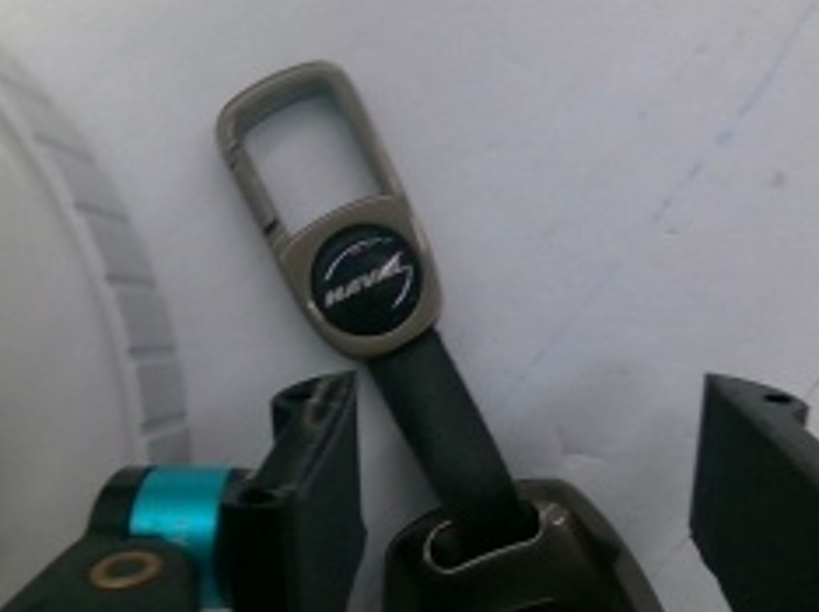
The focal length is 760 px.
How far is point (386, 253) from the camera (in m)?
0.105
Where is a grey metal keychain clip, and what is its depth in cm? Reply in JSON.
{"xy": [355, 260], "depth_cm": 10.5}
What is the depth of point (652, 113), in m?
0.115
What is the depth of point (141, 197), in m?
0.112
